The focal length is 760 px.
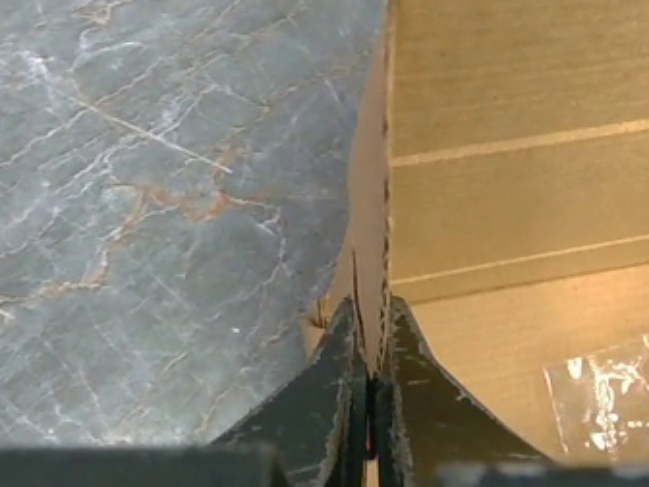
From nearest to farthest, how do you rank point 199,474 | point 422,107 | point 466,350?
point 199,474 → point 422,107 → point 466,350

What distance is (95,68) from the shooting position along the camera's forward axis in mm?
281

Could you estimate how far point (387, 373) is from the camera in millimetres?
106

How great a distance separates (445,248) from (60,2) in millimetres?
177

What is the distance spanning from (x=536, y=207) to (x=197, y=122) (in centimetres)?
14.4

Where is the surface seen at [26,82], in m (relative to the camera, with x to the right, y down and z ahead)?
(-0.107, -0.058, 0.278)

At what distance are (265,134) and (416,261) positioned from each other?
0.319 feet

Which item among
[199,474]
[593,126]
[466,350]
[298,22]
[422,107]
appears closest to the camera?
[199,474]

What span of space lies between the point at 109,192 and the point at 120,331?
0.162 ft

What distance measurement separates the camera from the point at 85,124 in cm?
27.7

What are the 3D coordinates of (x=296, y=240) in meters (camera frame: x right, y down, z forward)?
(-0.010, -0.001, 0.276)

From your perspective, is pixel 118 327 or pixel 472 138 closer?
pixel 472 138

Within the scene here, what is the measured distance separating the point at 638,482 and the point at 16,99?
11.05 inches

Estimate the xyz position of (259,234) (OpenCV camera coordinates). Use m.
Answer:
(-0.023, -0.003, 0.276)

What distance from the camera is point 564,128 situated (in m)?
0.13

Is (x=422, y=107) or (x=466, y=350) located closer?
(x=422, y=107)

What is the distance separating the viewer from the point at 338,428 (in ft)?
0.28

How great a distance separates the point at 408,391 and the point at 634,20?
60mm

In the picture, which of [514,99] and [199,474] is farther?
[514,99]

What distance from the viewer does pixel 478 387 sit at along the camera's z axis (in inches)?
10.43

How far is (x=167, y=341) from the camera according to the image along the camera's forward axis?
0.881 feet

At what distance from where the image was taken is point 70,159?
0.28 meters

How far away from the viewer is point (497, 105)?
0.393 ft
